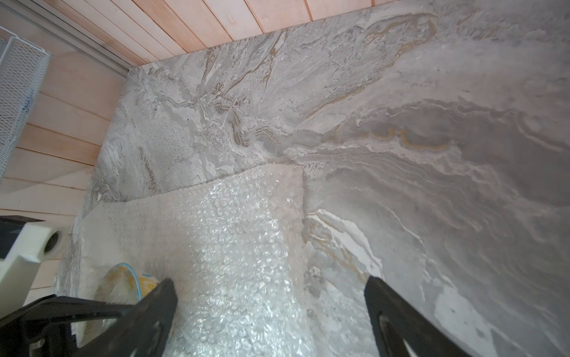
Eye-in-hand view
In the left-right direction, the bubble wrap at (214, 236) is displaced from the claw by 70 mm left.
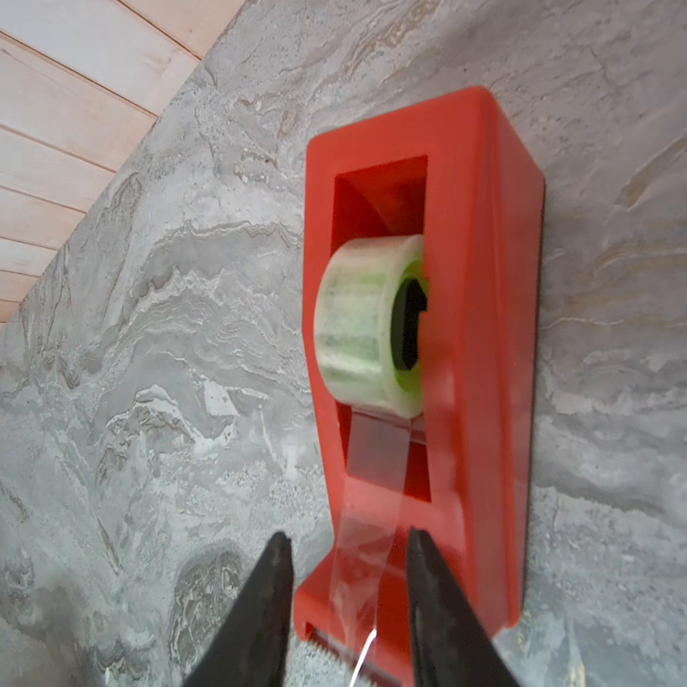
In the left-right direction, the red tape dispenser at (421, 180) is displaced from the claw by 18 mm right.
